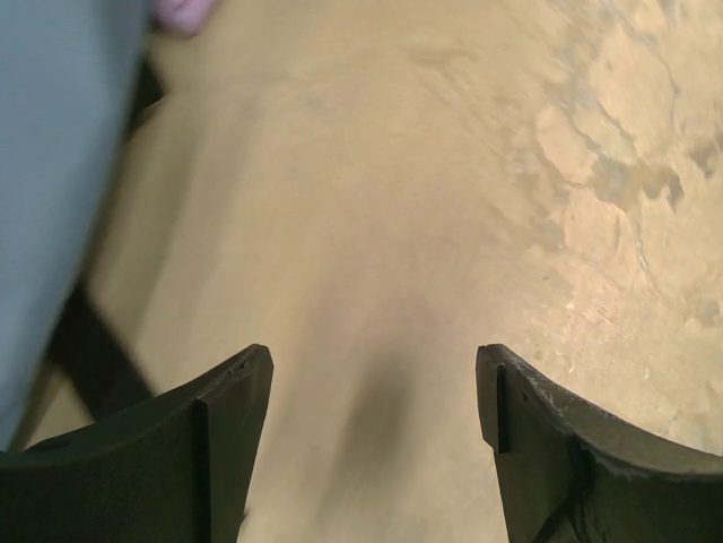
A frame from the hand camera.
The surface at (688, 134) has a depth from the camera of twenty-four centimetres.
From the viewpoint of this photo, the surface at (305, 120) is twenty-four centimetres away.
The depth of the surface at (328, 28) is twenty-five centimetres.
Along the camera's viewing axis, the surface at (297, 66) is twenty-four centimetres out.
